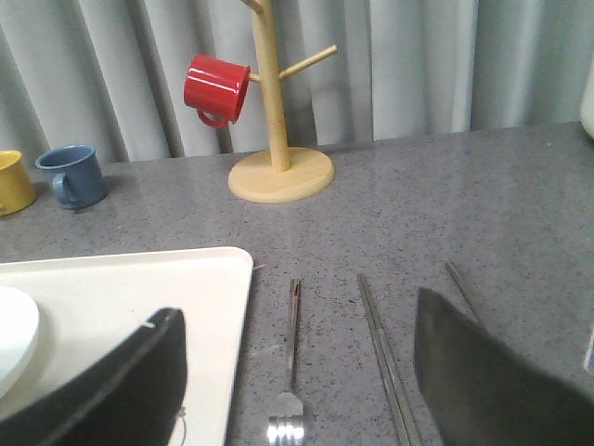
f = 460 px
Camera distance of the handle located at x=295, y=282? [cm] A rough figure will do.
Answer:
44
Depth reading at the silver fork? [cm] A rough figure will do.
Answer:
32
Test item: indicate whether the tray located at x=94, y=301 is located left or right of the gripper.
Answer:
left
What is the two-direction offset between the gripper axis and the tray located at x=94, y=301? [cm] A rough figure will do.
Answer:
left: 20; down: 17
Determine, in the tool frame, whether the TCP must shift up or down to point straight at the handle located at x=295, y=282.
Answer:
down
